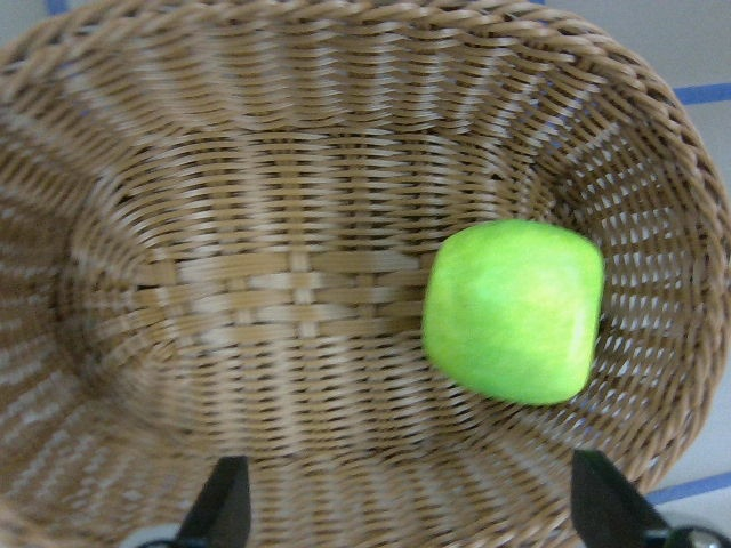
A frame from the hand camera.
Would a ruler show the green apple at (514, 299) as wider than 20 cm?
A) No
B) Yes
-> A
